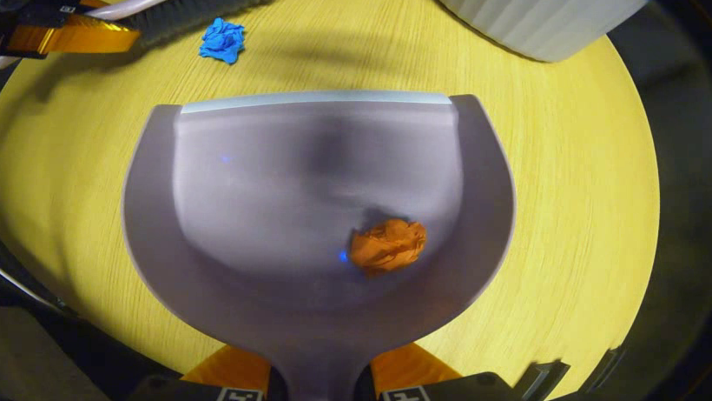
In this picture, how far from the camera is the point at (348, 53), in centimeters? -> roughly 18.8 centimeters
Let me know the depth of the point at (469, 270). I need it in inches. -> roughly 5.0 inches
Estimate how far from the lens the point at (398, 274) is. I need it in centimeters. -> roughly 15.0 centimeters
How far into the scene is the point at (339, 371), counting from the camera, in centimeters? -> roughly 9.2 centimeters
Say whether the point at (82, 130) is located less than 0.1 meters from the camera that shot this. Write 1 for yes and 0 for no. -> 0
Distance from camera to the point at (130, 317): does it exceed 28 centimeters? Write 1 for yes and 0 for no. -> 0
